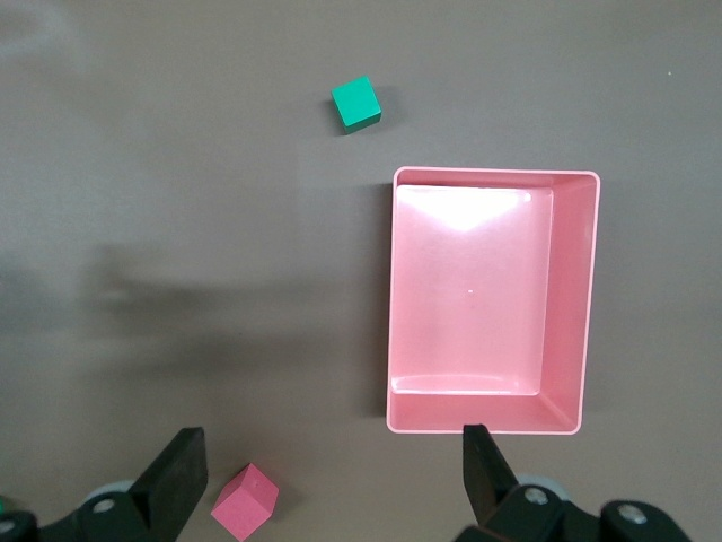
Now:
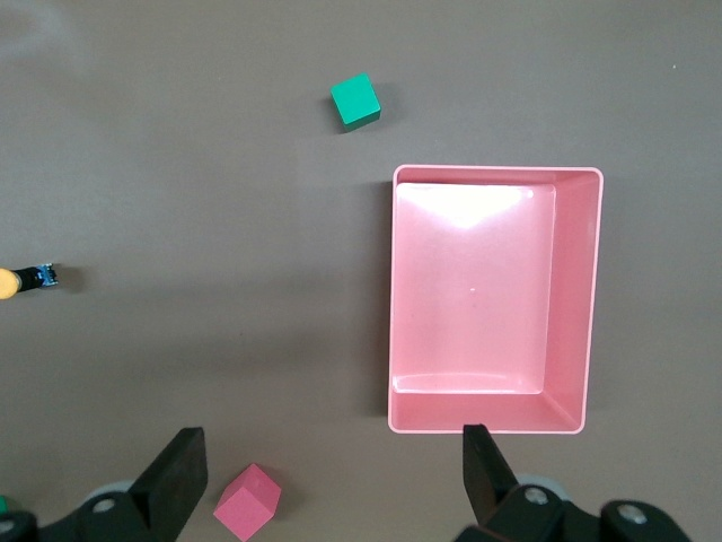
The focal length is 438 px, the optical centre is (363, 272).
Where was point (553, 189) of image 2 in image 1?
[550, 192]
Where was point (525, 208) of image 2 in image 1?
[523, 211]
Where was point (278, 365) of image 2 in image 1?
[277, 365]
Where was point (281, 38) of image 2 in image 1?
[283, 41]
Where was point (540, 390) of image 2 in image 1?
[537, 391]
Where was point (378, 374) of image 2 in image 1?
[376, 374]
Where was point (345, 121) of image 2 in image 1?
[346, 123]
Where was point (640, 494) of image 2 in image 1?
[639, 494]
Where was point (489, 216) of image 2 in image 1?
[487, 218]
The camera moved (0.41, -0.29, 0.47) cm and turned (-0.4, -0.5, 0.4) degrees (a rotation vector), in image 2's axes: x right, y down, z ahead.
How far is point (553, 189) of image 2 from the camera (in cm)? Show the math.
Match in image 1: (550, 192)
Lens distortion: small
With the camera's turn undone = (550, 192) rotated by (0.4, 0.5, -0.4) degrees = (554, 187)
Shift in y = 187 − 189 = -2 px, too small to triangulate
Estimated depth ≈ 59.6 cm
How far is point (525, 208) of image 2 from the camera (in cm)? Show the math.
Match in image 1: (523, 211)
Lens distortion: small
With the camera's turn undone = (523, 211) rotated by (0.4, 0.5, -0.4) degrees = (527, 207)
Shift in x = 527 − 525 = 2 px, too small to triangulate
Estimated depth ≈ 60.0 cm
